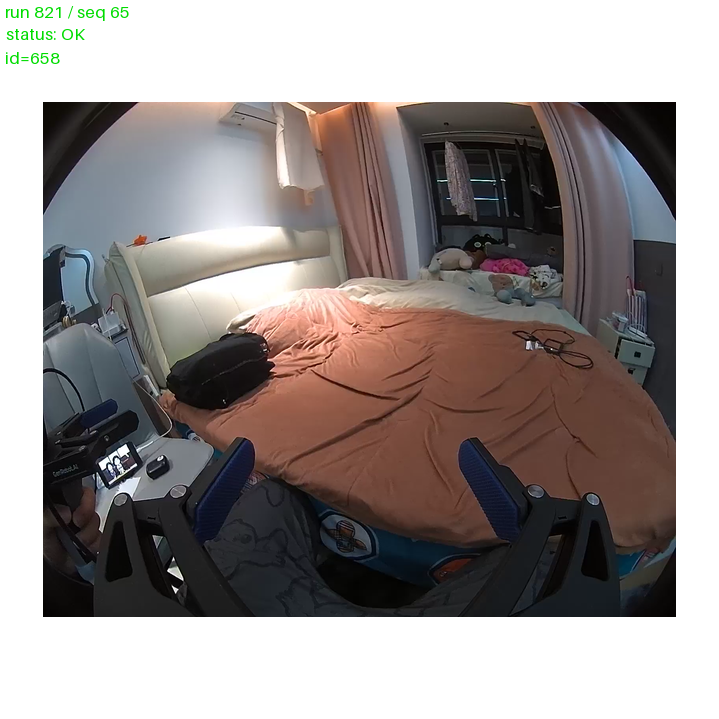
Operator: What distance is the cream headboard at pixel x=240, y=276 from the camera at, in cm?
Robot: about 112.0 cm
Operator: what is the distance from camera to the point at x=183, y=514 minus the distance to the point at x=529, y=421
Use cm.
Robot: about -33.1 cm
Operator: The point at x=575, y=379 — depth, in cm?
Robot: about 46.4 cm
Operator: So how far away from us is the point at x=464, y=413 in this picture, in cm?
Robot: about 46.0 cm
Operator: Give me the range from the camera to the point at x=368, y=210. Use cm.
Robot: about 152.7 cm
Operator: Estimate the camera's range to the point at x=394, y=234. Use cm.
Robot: about 160.7 cm
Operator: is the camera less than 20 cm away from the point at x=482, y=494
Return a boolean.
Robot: true
